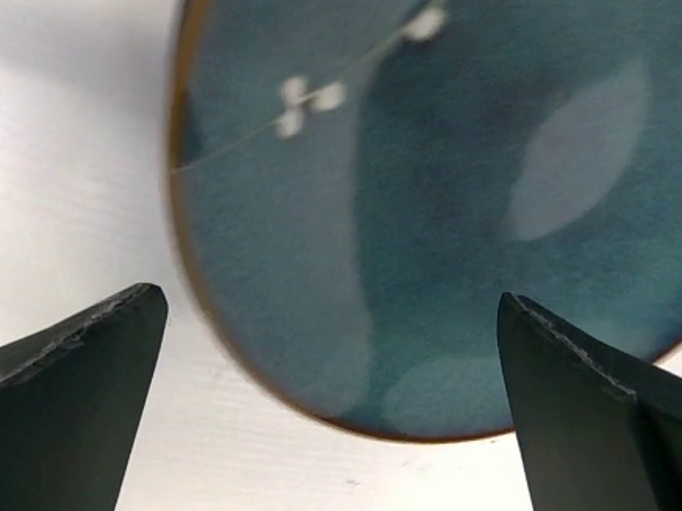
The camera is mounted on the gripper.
What is the depth value of point (613, 438)?
A) 5.4 inches
B) 1.1 inches
C) 1.9 inches
D) 3.2 inches
D) 3.2 inches

Is point (526, 347) at less than 8 inches from the camera?
A) No
B) Yes
B) Yes

In terms of distance to the camera, which is greater: point (315, 33) or point (584, 58)?
A) point (315, 33)
B) point (584, 58)
B) point (584, 58)

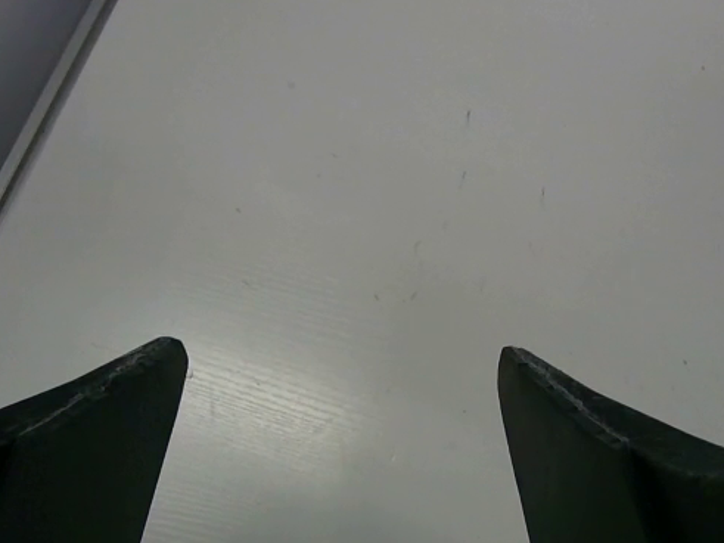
What is the depth value of point (300, 133)?
A) 17.4 inches
B) 8.8 inches
A) 17.4 inches

Is point (2, 337) at less than 30 inches from the camera?
A) No
B) Yes
B) Yes

In terms of distance to the camera, which is greater: point (42, 471) or point (207, 207)?
A) point (42, 471)
B) point (207, 207)
B) point (207, 207)

